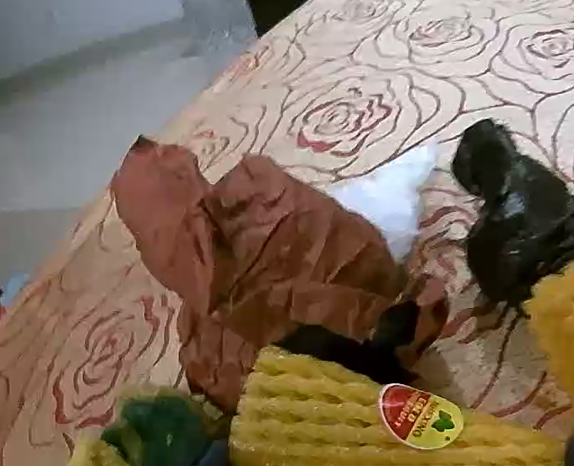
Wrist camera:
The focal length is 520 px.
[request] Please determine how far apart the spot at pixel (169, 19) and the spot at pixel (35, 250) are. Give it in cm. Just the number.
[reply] 141.9
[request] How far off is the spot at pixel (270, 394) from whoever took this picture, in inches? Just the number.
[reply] 4.5
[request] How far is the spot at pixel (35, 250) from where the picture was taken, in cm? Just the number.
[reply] 121.6
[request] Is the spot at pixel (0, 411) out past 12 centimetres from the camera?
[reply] yes
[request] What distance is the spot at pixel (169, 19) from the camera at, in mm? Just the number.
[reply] 2222
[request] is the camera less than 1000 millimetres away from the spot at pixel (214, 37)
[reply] no
